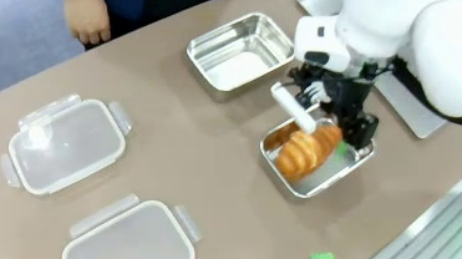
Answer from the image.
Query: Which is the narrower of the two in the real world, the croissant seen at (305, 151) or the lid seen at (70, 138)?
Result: The croissant
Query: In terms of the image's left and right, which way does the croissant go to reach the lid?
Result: Left
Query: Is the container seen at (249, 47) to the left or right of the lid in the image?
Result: Right
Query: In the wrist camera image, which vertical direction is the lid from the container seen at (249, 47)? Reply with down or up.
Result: Down
